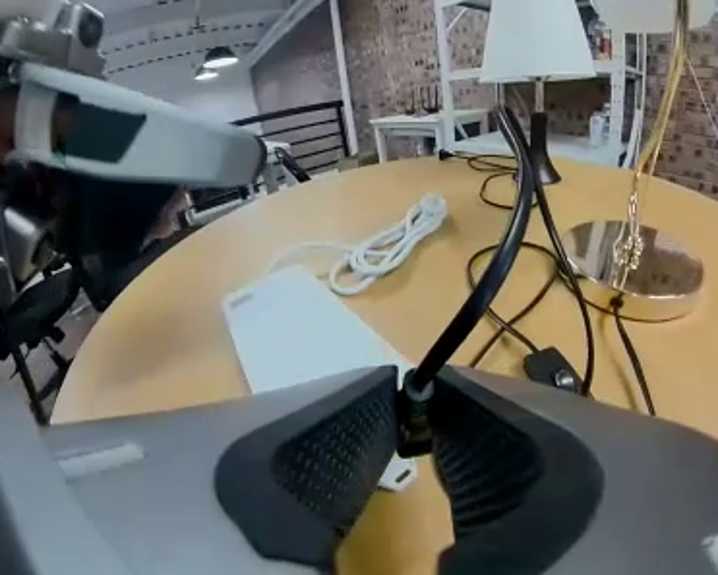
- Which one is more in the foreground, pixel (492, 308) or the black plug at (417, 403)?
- The black plug at (417, 403) is in front.
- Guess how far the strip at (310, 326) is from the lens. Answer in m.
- I'd estimate 0.231 m.
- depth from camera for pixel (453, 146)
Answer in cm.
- That's 152.0 cm.
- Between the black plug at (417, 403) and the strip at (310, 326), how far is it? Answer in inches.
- They're about 5.4 in apart.
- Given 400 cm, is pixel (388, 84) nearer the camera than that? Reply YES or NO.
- YES
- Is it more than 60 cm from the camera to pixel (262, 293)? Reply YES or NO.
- NO
